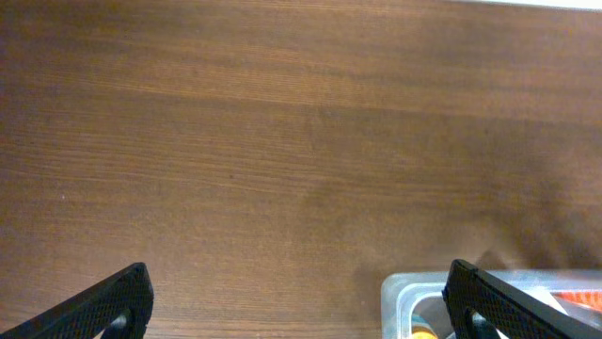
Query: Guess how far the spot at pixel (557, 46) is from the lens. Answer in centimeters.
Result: 37.6 centimeters
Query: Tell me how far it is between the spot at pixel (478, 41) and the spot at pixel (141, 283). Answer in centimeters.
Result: 43.4 centimeters
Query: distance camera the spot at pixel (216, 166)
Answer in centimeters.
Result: 34.4 centimeters
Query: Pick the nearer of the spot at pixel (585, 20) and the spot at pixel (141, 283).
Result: the spot at pixel (141, 283)
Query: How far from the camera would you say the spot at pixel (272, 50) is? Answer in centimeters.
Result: 36.7 centimeters
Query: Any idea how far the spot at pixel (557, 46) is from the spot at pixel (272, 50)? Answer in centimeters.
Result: 35.3 centimeters
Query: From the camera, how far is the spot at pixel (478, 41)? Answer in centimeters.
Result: 37.4 centimeters
